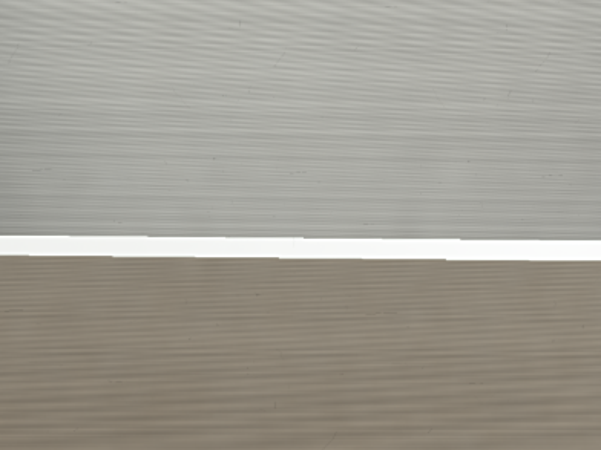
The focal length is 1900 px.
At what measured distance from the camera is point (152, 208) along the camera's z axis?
88.3cm

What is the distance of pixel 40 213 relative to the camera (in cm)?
88.0

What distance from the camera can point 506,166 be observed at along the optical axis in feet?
2.898

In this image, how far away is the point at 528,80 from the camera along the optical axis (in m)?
0.856

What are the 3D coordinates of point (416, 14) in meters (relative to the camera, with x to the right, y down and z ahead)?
(0.051, -0.092, 0.831)

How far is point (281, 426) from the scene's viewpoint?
633 millimetres

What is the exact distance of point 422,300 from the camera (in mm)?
605

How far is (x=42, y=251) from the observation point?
58.5cm

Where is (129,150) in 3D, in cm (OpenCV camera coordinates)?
(-7.8, -3.4, 86.3)

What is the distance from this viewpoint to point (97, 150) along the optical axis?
0.862 meters

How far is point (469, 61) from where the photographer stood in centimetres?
84.8
